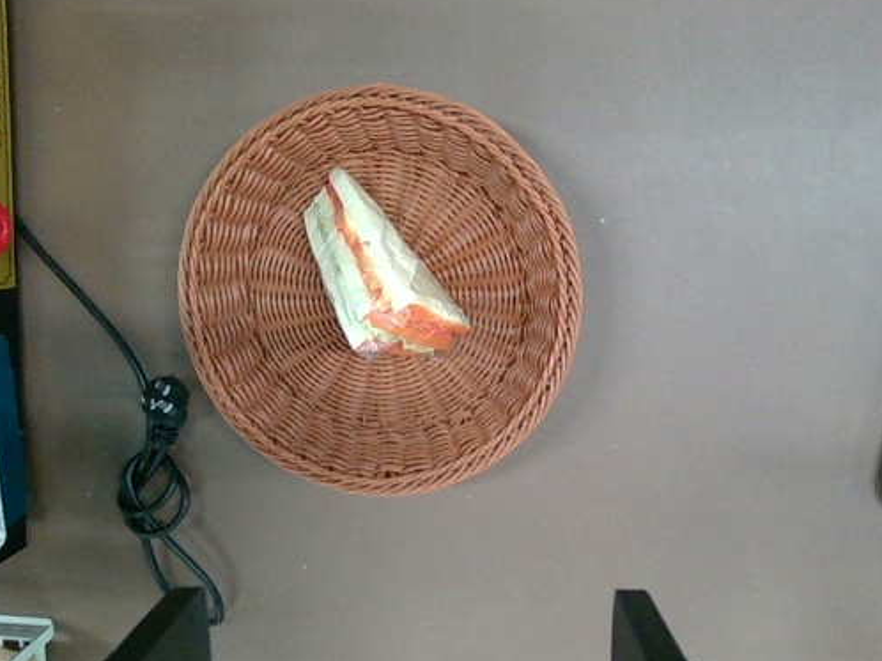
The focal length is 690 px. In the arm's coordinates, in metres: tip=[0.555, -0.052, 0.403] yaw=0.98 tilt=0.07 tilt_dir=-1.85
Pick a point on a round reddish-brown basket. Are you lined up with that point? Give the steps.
Round reddish-brown basket: at (250, 390)
Where the gripper would land: (482, 353)
Offset right in the image: about -0.182 m
Offset up in the image: about -0.025 m
Image right, in the arm's axes = (cos(yaw), sin(yaw)) = (cos(0.98), sin(0.98)) = (0.557, 0.830)
Image up, in the arm's axes = (-sin(yaw), cos(yaw)) = (-0.830, 0.557)
Move = offset right * image right + offset up * image up = -0.182 * (0.557, 0.830) + (-0.025) * (-0.830, 0.557) = (-0.081, -0.165) m
Goal = tip + move = (0.555, -0.052) + (-0.081, -0.165) = (0.474, -0.217) m
Distance to move = sqrt((-0.081)^2 + (-0.165)^2) = 0.184 m
Lined up (within 0.02 m)? 0.184 >= 0.02, so no
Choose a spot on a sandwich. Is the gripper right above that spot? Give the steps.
Sandwich: at (376, 272)
Where the gripper would land: (482, 353)
Offset right in the image: about -0.063 m
Offset up in the image: about 0.069 m
Image right, in the arm's axes = (cos(yaw), sin(yaw)) = (cos(0.98), sin(0.98)) = (0.557, 0.830)
Image up, in the arm's axes = (-sin(yaw), cos(yaw)) = (-0.830, 0.557)
Move = offset right * image right + offset up * image up = -0.063 * (0.557, 0.830) + 0.069 * (-0.830, 0.557) = (-0.092, -0.014) m
Goal = tip + move = (0.555, -0.052) + (-0.092, -0.014) = (0.463, -0.066) m
Distance to move = sqrt((-0.092)^2 + (-0.014)^2) = 0.093 m
Lined up (within 0.02 m)? 0.093 >= 0.02, so no
